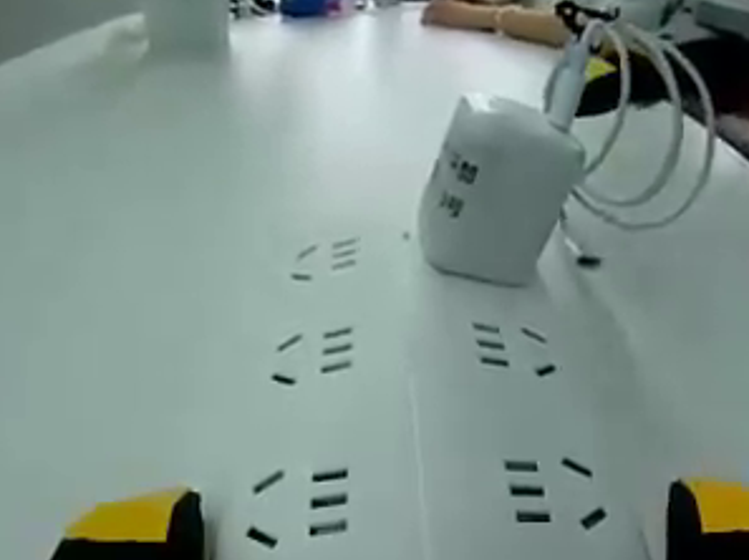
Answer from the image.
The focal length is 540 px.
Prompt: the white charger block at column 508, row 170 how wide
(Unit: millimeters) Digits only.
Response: 40

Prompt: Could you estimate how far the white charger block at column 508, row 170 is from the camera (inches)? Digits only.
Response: 5.9

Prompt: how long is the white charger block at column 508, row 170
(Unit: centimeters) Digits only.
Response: 5.6

